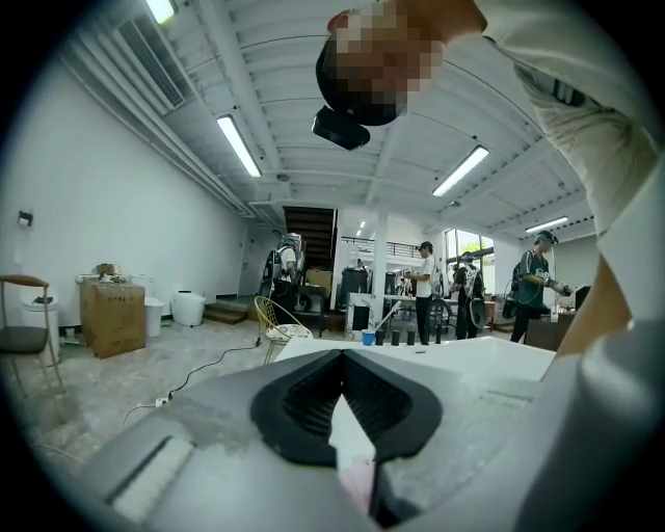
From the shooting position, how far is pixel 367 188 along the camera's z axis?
2.84m

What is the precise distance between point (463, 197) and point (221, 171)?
466.5 cm

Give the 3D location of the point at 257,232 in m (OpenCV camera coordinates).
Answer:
(-2.531, -1.239, 4.608)

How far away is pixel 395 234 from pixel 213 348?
20.476ft

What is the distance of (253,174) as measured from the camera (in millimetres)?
2050

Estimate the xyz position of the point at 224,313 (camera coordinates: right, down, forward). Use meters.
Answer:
(-2.176, 0.825, 2.628)

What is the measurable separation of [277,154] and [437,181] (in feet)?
8.87

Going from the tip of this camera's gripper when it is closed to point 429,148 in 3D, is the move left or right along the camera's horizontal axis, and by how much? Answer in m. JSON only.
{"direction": "right", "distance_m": 1.262}

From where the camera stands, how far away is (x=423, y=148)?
5.449 feet

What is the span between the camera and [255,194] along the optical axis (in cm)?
316.3

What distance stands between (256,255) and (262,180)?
258.1cm

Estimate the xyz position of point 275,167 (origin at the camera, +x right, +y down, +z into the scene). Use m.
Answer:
(-0.990, -1.688, 2.193)

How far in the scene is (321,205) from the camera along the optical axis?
3226mm

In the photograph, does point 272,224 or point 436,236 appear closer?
point 272,224

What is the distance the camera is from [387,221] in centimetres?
318.8

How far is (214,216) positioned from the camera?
2.72 m

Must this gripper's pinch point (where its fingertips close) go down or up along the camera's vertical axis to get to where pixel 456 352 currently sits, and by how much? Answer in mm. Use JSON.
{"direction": "down", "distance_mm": 462}

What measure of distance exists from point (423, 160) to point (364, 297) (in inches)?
92.84

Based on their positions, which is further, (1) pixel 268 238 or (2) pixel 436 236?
(2) pixel 436 236

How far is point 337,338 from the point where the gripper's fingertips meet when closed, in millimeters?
2629

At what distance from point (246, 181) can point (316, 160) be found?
1.55m

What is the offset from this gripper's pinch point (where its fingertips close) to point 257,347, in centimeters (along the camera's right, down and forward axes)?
(-102.9, 93.2, 166.4)

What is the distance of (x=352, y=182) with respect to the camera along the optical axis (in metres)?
2.71

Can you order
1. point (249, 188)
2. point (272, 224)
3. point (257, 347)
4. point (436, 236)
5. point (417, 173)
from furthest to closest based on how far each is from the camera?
point (436, 236)
point (272, 224)
point (249, 188)
point (417, 173)
point (257, 347)

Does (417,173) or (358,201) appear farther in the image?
(358,201)

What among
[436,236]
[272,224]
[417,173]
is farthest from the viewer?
[436,236]

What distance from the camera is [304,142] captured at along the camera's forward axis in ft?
6.06
